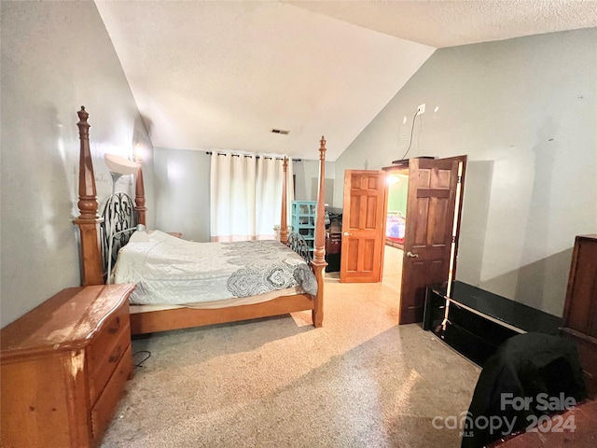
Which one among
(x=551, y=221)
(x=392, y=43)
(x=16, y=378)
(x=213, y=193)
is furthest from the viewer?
(x=213, y=193)

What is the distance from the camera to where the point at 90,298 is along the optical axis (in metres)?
1.56

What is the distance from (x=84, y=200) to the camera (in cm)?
173

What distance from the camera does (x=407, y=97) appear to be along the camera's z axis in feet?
11.2

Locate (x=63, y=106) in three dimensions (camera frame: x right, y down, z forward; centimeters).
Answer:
(-170, -85, 169)

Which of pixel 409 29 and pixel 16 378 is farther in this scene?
pixel 409 29

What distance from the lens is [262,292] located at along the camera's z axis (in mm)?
2350

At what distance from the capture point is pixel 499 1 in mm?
1604

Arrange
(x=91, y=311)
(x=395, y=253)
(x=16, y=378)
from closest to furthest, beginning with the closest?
(x=16, y=378) < (x=91, y=311) < (x=395, y=253)

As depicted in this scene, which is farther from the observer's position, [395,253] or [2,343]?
[395,253]

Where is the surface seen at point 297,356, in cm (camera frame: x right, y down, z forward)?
(-1, 122, 215)

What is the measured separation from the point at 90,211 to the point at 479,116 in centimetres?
378

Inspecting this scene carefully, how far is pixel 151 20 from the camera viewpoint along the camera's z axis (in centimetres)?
223

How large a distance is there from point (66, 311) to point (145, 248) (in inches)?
37.8

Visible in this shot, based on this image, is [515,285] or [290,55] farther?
[290,55]

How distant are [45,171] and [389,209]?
7.81m

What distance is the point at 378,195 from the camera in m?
3.90

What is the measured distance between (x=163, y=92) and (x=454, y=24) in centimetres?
337

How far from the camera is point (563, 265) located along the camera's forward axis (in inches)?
77.0

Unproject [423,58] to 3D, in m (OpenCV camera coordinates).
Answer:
(1.63, -2.15, 3.02)

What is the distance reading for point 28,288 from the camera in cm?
135

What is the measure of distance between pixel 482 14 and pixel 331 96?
187cm

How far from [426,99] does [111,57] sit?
3.75m
